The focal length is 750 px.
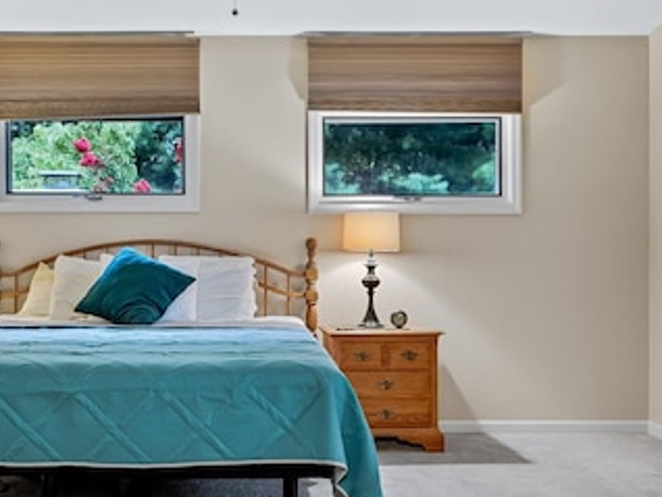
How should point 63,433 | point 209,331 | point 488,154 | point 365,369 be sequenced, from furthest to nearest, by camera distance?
point 488,154 > point 365,369 > point 209,331 > point 63,433

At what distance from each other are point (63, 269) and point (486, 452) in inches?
100

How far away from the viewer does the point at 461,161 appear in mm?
4903

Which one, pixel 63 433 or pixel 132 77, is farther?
pixel 132 77

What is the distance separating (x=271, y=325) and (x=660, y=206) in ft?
8.25

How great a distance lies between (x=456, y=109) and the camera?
15.6 ft

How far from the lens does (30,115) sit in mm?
4452

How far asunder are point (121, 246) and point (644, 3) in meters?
3.29

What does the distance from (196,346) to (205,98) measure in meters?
2.22

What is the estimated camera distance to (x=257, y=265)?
4.59 m

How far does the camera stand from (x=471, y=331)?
4724 millimetres

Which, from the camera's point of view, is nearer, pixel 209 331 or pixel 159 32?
pixel 209 331

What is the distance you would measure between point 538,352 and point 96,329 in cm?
271

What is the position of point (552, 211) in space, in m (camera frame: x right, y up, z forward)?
(1.33, 0.22, 4.81)

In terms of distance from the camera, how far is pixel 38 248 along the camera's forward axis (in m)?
4.44

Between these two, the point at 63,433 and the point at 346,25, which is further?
the point at 346,25

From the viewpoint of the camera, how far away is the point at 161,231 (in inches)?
179

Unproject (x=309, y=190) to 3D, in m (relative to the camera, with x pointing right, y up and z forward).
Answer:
(-0.15, 0.35, 4.66)

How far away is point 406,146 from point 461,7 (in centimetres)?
88

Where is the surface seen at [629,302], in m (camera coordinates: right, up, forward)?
(1.79, -0.34, 4.84)

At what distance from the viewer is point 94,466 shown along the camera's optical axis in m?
2.32

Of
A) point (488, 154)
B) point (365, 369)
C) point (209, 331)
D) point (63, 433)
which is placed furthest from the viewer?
point (488, 154)

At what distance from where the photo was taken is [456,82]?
4.78 m
